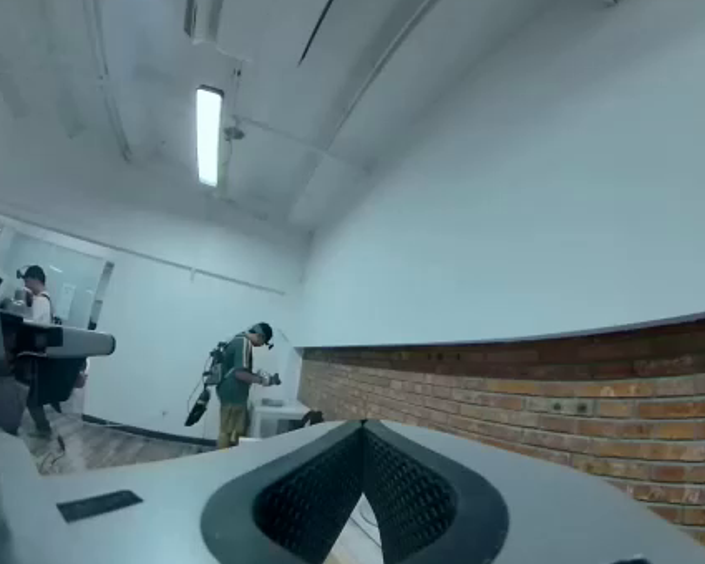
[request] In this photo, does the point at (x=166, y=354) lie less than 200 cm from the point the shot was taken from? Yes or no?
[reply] No.
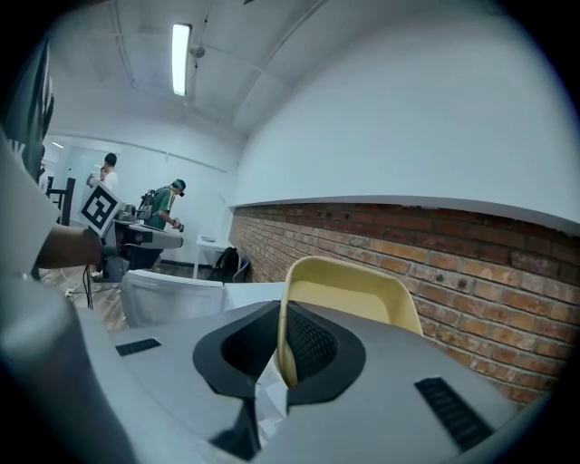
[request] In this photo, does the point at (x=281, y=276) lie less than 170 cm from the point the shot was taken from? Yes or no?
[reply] Yes.
